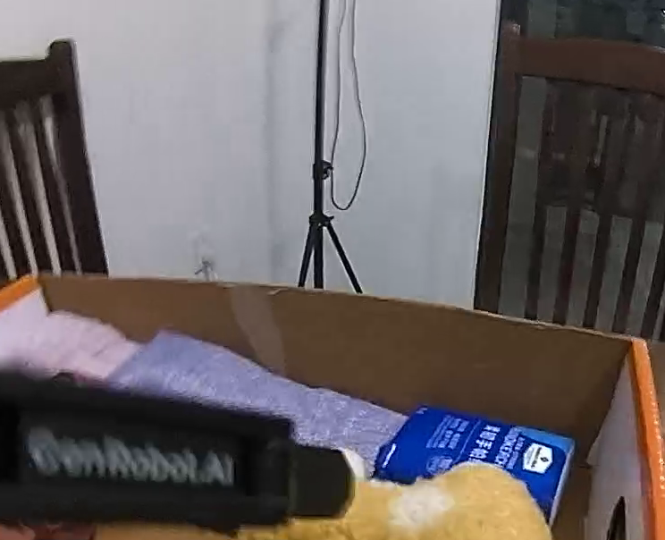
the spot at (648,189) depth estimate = 1014mm
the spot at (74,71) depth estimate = 997mm
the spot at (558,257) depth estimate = 1119mm
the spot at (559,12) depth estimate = 1631mm
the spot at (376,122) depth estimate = 1743mm
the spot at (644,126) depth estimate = 968mm
